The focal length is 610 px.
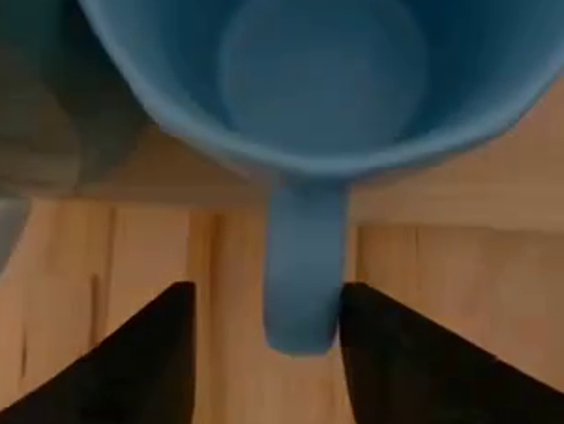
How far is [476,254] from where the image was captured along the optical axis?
327mm

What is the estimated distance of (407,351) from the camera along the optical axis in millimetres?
79

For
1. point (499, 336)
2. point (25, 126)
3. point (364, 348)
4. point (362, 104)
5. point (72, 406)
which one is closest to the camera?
point (72, 406)

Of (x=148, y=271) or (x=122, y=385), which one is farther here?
(x=148, y=271)

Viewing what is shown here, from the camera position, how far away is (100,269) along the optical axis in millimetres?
333

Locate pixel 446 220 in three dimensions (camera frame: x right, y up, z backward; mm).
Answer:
(49, -3, -188)

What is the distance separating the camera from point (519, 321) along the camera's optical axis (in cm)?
32.4

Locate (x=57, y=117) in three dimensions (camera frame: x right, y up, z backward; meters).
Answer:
(-0.047, 0.020, -0.124)

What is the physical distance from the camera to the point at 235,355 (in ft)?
1.071

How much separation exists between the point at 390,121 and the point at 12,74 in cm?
9.6

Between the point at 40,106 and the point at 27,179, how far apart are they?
0.111 ft

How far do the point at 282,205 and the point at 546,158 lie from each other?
4.47 inches

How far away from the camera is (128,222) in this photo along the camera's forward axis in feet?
1.094

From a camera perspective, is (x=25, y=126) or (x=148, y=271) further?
(x=148, y=271)

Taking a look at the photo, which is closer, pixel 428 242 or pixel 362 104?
pixel 362 104

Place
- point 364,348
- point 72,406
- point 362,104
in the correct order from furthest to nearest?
point 362,104, point 364,348, point 72,406

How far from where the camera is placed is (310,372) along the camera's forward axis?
0.324 meters

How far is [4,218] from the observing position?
162 mm

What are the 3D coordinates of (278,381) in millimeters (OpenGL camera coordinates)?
(-3, -90, -324)

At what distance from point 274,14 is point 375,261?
189 mm

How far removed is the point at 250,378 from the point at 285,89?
0.204 metres

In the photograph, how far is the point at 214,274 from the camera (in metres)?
0.330
